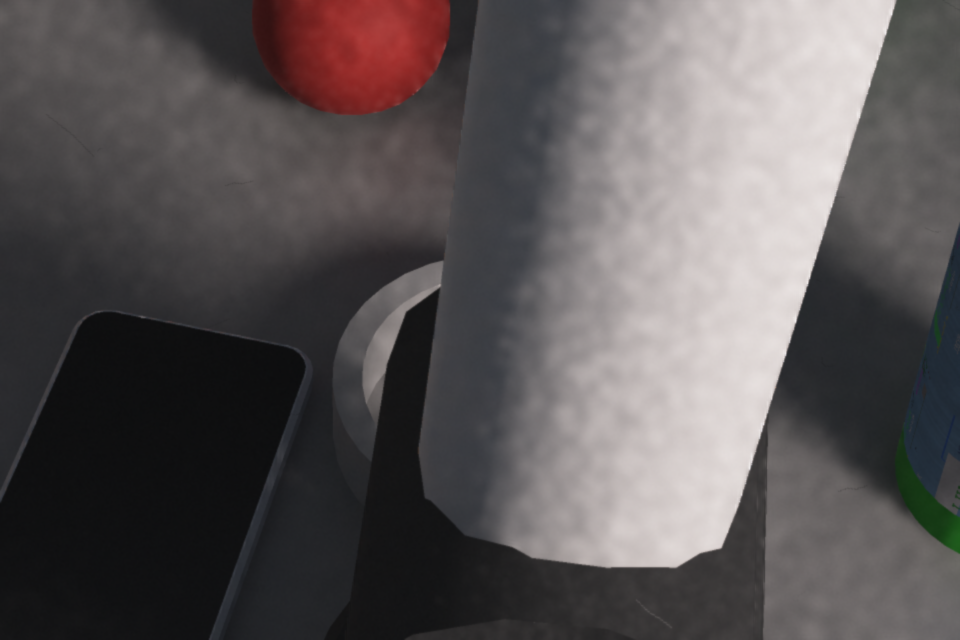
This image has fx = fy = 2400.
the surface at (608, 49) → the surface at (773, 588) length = 30.8 cm
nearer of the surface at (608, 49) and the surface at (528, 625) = The surface at (608, 49)
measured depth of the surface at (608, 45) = 38.0 cm
